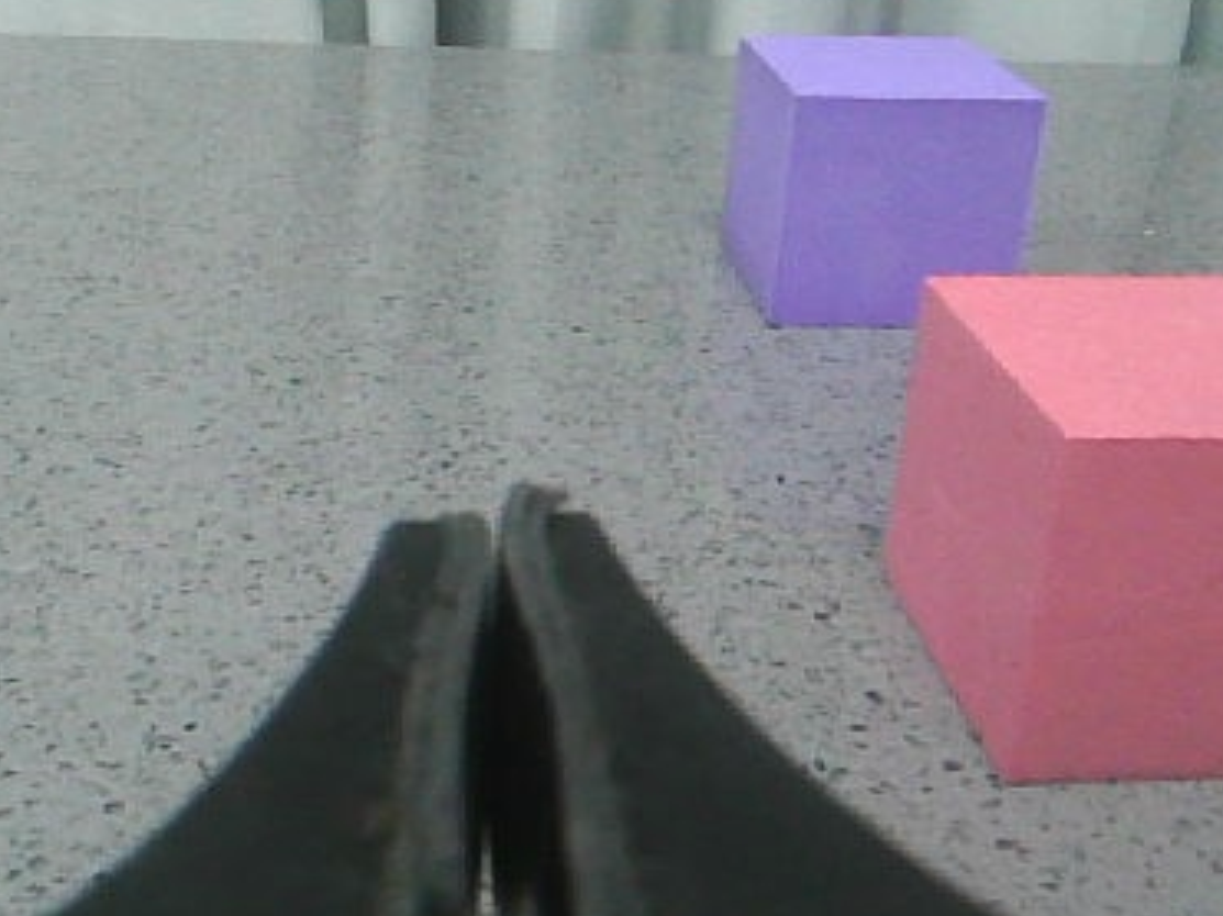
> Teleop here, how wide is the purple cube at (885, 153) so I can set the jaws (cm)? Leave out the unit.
7.8
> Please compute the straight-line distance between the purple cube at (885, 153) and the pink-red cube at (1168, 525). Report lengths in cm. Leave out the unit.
16.6
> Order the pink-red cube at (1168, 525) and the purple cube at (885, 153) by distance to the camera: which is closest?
pink-red cube
